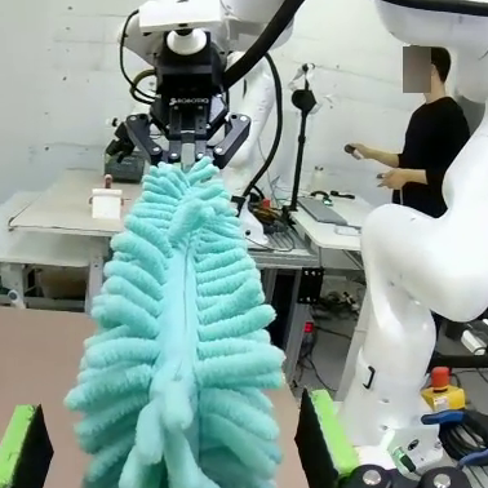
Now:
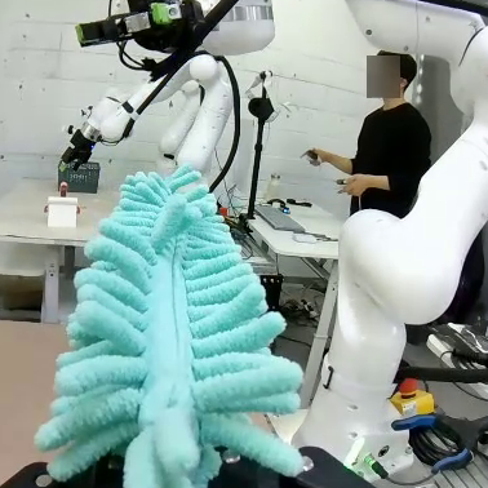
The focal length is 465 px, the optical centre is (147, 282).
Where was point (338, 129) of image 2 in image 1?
[382, 121]
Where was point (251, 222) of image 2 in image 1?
[293, 214]
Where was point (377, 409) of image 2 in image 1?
[408, 403]
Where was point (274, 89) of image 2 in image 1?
[316, 81]
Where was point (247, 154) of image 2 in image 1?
[290, 145]
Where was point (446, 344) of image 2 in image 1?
[479, 340]
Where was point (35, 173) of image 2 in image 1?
[80, 164]
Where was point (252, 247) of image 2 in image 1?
[294, 239]
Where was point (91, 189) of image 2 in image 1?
[136, 179]
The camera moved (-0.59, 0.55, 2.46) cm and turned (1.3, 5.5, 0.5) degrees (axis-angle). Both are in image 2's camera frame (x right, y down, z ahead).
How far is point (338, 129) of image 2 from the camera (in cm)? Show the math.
Same point in image 1: (382, 121)
Lens distortion: too large to triangulate
Estimated depth ~ 316.8 cm
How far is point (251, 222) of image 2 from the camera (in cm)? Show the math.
Same point in image 1: (293, 214)
Lens distortion: too large to triangulate
Estimated depth ~ 195.6 cm
